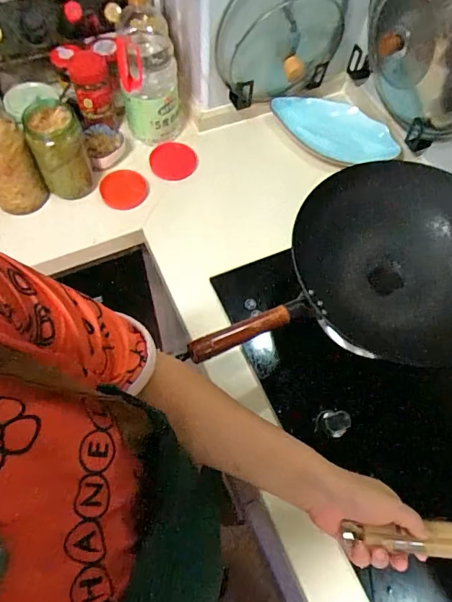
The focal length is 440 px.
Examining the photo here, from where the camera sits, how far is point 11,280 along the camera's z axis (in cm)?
30.8

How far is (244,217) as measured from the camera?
1.08 meters

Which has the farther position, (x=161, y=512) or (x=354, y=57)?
(x=354, y=57)

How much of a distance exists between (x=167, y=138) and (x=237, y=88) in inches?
6.99

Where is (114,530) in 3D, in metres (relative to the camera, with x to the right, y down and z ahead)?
(-0.078, 0.162, 0.308)

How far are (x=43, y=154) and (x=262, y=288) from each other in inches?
17.98

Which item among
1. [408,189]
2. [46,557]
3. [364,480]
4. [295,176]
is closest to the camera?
[46,557]

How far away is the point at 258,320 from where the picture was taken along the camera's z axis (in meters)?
0.59

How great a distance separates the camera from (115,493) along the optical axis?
1.052ft

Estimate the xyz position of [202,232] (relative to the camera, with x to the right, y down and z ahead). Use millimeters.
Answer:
(-58, -169, 1088)

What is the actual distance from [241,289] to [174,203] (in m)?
0.38

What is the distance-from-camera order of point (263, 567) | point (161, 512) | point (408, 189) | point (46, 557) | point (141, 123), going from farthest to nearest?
point (263, 567) → point (141, 123) → point (408, 189) → point (161, 512) → point (46, 557)

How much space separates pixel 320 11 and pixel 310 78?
14.2cm

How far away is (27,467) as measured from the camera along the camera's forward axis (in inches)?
10.49

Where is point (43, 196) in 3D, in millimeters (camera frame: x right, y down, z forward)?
(-358, -205, 863)

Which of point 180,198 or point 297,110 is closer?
point 297,110

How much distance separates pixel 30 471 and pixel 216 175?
0.88 meters

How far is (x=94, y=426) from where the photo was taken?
322mm

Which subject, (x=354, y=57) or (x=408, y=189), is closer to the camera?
(x=408, y=189)

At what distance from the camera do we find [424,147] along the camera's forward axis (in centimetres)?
87.7

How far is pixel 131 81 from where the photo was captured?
2.825 ft

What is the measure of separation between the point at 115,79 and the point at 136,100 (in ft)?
0.27

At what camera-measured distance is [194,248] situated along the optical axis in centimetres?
109.2
